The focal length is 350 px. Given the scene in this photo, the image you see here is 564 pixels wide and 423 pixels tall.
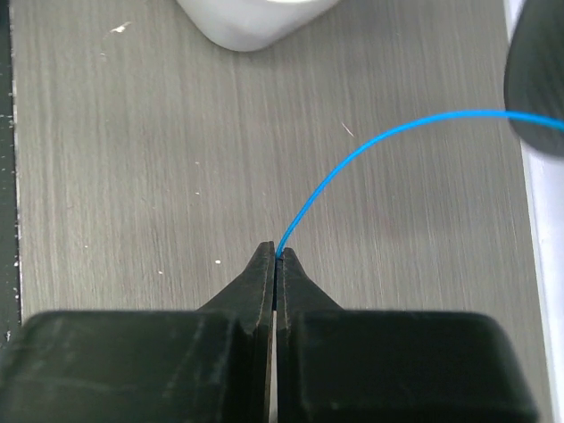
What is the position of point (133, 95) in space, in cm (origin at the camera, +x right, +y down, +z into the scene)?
(-16.2, -12.6, 37.9)

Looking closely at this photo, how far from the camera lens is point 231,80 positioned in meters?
0.42

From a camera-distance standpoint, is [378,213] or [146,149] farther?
[378,213]

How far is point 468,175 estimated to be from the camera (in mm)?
529

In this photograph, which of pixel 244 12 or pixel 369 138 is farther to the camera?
pixel 369 138

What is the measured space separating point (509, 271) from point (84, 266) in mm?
590

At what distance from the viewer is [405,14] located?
0.51 m

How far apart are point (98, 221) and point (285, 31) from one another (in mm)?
295

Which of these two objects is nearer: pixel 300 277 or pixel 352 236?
pixel 300 277

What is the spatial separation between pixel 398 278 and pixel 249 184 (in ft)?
0.79

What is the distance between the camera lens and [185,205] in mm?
389

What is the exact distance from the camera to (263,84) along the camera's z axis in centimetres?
43.0

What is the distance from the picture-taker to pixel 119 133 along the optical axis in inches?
14.63

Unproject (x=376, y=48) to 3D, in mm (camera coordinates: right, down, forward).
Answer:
(133, -230, 490)

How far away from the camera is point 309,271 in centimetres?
43.2

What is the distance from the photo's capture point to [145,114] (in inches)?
15.04

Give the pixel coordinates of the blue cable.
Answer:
(320,187)

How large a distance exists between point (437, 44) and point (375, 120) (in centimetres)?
17.7
